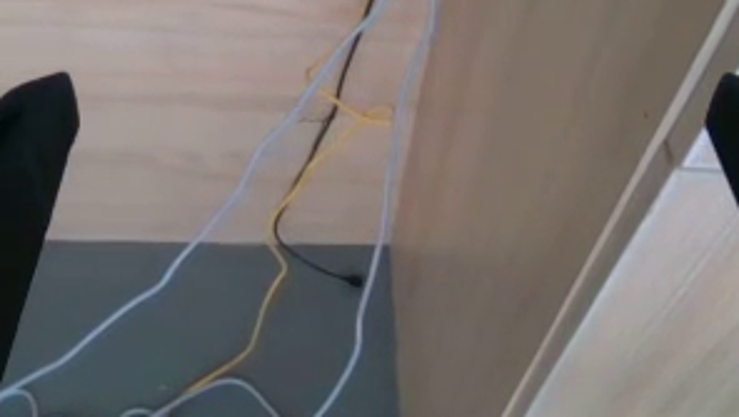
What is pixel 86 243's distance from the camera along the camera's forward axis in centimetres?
125.1

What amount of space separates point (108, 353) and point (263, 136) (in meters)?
0.382

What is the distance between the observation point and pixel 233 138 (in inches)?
42.53

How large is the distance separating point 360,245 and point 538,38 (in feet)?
2.470

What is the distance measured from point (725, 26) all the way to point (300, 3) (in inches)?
25.42

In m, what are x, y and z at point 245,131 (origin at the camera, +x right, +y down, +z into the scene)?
(-0.159, -0.100, 1.071)

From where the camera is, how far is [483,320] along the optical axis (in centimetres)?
69.6

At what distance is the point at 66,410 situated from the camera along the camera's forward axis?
1.123 metres

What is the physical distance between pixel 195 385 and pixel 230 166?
0.302 meters

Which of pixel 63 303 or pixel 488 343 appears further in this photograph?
pixel 63 303

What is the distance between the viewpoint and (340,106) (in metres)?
1.026

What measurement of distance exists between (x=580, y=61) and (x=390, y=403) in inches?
30.22

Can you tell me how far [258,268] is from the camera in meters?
1.244

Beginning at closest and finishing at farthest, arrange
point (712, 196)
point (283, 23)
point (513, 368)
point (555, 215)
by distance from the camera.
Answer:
point (712, 196) → point (555, 215) → point (513, 368) → point (283, 23)

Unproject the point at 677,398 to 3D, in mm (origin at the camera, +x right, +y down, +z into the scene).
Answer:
(197, 120, 550)

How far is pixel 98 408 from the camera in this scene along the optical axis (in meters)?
1.127

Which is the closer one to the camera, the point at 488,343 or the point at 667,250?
the point at 667,250

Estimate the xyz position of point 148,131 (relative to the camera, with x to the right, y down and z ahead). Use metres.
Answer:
(-0.286, -0.100, 1.068)

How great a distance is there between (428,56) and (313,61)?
0.454 feet

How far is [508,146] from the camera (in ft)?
2.063

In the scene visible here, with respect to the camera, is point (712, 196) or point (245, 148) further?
point (245, 148)

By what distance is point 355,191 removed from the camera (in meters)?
1.171

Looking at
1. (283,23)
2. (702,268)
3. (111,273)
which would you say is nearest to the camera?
(702,268)
